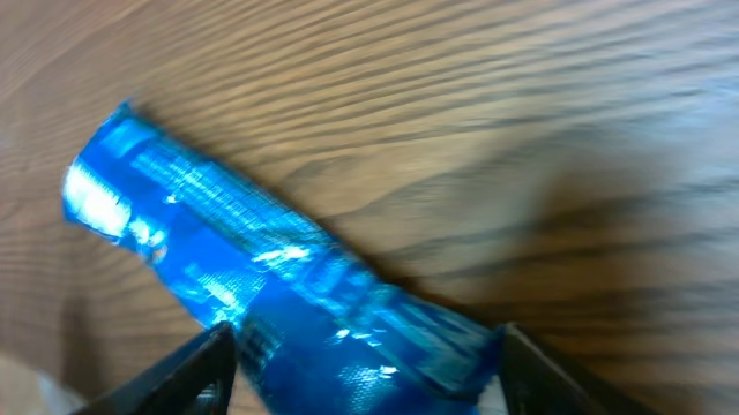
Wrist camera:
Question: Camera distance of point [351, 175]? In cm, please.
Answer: 12.3 cm.

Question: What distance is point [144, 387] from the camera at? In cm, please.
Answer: 6.2 cm.

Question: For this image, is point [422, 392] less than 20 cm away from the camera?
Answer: Yes.

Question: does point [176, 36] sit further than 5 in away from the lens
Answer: Yes.

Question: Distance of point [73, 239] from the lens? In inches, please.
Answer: 8.7 in.

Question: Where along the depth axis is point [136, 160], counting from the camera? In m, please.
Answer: 0.139 m.

